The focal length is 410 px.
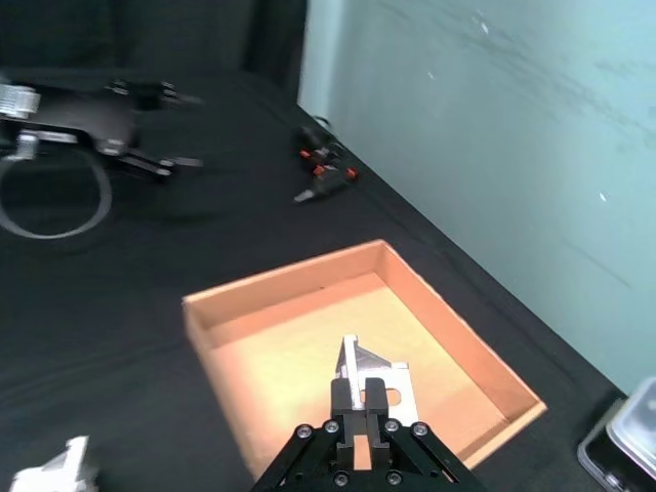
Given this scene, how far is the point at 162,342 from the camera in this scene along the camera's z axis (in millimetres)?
317

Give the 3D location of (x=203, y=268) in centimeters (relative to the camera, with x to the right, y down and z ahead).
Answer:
(-11.8, 2.0, 38.5)

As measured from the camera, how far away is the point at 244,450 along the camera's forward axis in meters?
0.268

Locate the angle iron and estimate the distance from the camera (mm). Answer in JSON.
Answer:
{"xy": [370, 372], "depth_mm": 156}

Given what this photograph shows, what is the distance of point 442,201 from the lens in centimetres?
85.5

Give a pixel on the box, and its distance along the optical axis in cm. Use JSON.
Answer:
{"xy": [306, 282], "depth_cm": 37.4}

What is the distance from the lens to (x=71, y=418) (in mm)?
263

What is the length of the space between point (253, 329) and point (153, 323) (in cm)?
8.1

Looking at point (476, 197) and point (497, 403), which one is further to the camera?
point (476, 197)

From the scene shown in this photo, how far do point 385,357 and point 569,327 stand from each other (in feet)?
1.615

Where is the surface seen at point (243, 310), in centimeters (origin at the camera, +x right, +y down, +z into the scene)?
(-7.2, 5.4, 34.6)

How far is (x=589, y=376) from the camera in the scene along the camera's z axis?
0.378 metres

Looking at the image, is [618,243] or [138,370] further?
[618,243]

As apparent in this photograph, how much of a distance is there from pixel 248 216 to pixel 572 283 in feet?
1.767

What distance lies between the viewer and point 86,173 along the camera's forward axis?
453 mm

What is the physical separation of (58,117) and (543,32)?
655 millimetres

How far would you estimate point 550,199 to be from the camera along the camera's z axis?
2.146 ft

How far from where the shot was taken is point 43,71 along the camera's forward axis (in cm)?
64.5

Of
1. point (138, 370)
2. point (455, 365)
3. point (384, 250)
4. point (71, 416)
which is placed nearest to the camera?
point (71, 416)
